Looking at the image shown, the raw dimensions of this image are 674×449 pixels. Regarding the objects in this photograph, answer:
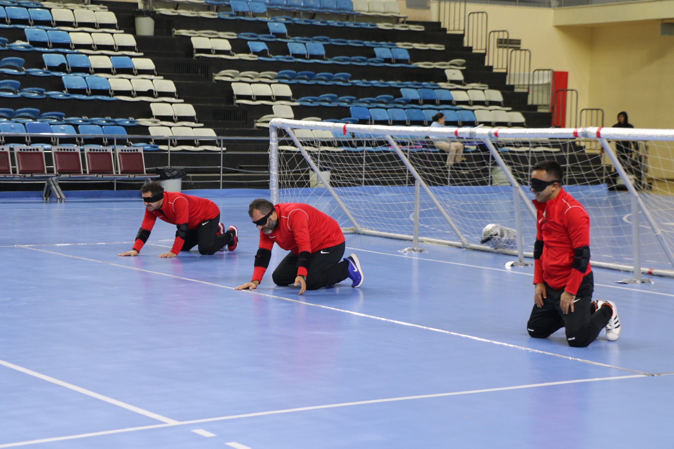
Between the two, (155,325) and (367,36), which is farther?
(367,36)

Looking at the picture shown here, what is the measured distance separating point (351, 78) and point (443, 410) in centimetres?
2146

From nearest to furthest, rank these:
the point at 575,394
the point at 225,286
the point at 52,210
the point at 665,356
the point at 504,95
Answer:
the point at 575,394, the point at 665,356, the point at 225,286, the point at 52,210, the point at 504,95

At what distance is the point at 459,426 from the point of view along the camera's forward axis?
4262mm

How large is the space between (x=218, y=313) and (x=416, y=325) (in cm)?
163

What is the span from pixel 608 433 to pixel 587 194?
19404mm

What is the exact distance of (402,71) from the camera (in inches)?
1033

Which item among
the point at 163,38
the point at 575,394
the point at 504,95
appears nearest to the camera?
the point at 575,394

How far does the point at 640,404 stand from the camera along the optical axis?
4711mm

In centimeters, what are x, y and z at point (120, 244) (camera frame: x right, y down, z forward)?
(-286, 27, 1125)

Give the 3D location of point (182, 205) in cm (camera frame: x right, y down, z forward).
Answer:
(-180, -22, 988)

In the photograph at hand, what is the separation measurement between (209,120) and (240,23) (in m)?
4.27

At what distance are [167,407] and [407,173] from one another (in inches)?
691

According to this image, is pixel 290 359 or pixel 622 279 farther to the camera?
pixel 622 279

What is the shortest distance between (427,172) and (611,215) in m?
5.17

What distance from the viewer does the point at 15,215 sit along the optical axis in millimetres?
14688

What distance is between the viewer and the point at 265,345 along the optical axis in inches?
234

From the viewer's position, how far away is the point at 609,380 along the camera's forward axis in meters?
5.22

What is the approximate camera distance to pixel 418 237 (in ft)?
40.6

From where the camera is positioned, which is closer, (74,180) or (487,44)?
(74,180)

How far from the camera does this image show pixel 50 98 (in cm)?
1958

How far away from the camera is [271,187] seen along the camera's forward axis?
13.7 metres

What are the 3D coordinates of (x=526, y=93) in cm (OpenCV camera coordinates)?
(626, -431, 2809)
